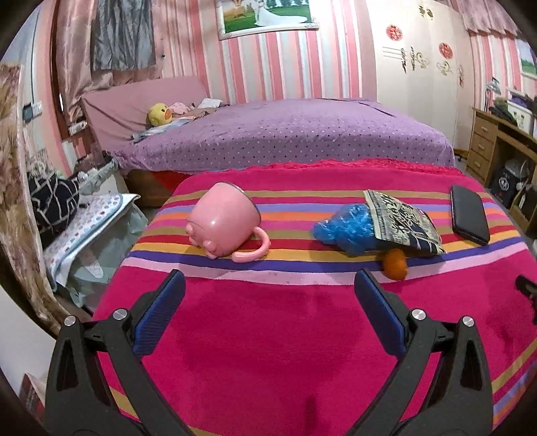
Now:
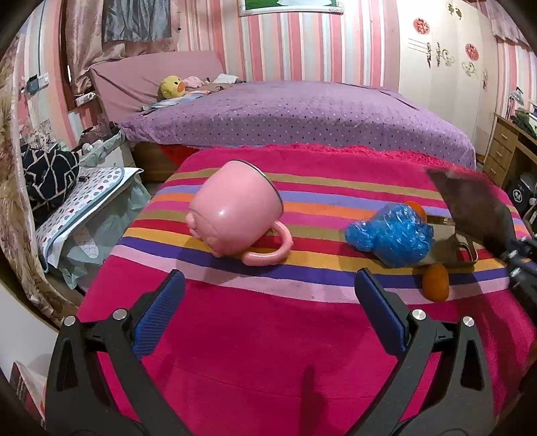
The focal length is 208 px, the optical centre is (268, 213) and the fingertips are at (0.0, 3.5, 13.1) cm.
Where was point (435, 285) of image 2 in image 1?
[395, 267]
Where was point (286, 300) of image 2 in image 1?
[267, 285]
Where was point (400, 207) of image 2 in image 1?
[354, 205]
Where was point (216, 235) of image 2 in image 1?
[210, 239]
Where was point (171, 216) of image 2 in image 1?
[172, 231]
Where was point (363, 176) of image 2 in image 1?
[330, 185]
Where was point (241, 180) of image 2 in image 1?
[226, 197]
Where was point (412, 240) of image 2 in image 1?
[364, 230]
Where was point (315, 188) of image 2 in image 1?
[287, 200]
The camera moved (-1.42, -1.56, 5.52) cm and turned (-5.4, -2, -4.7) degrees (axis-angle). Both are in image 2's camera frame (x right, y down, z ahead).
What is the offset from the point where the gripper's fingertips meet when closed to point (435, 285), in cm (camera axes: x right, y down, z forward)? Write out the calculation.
Match in image 1: (395, 267)
Lens distortion: too large to triangulate
Estimated depth ~ 13.1 cm
Right of the camera ~ 14.8 cm
Down from the camera ~ 6.4 cm
Offset = (right, down, depth) - fingertips = (14.8, 6.4, 13.1) - (0.0, 3.5, 13.1) = (14.8, 2.9, 0.0) cm
Between the fingers? no
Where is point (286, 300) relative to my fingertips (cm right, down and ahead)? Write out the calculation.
Match in image 1: (267, 285)
Lens distortion: small
With the camera's turn undone = (267, 285) rotated by (5.4, 2, 4.7) degrees = (269, 264)
Disparity in y = 264 - 300 = -36 px
Pixels from centre = 264 - 213 = 51 px
Depth = (focal length * move down - pixels from centre * move ahead) / disparity = (208 * (-1.56) - 51 * 5.52) / (-36) = (-324.48 - 281.52) / (-36) = -606 / (-36) = 16.8 cm
Right of the camera ~ 1.6 cm
Down from the camera ~ 7.5 cm
Offset = (right, down, depth) - fingertips = (1.6, 7.5, 16.8) - (0.0, 3.5, 13.1) = (1.6, 4.0, 3.7) cm
Between the fingers? no
